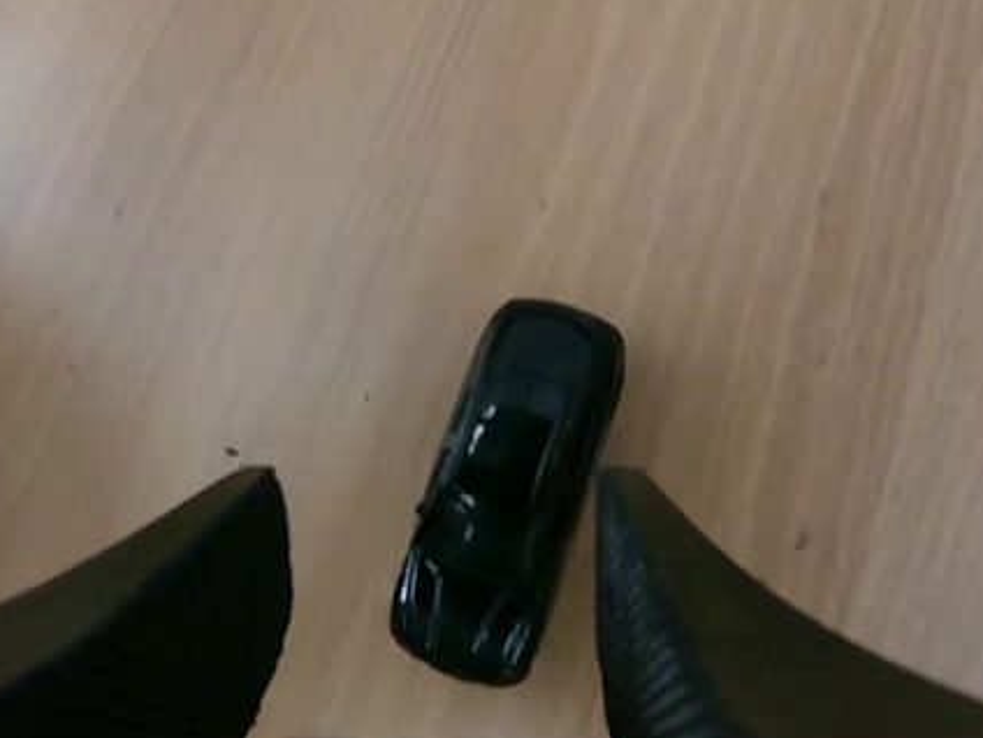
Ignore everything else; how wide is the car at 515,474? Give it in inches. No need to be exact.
Approximately 1 inch.
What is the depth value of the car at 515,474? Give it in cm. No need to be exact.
The camera is 15 centimeters from the car at 515,474.
